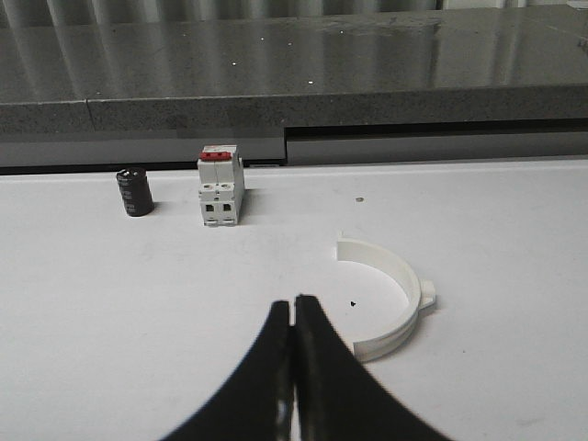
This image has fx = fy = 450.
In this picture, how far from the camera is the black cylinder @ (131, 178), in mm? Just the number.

475

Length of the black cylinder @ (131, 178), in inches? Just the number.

2.1

